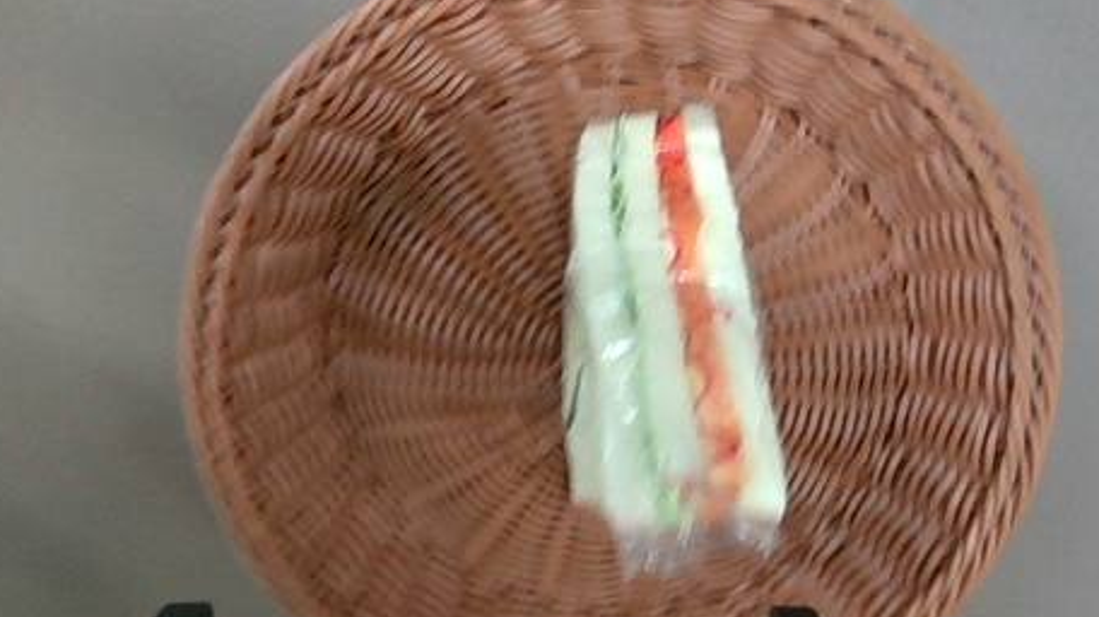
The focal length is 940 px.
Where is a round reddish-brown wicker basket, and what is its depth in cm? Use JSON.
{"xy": [394, 432], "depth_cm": 36.1}
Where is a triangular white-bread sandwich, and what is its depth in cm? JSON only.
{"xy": [666, 324], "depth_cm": 26.6}
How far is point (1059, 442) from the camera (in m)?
0.36
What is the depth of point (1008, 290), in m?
0.30
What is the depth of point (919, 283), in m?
0.33
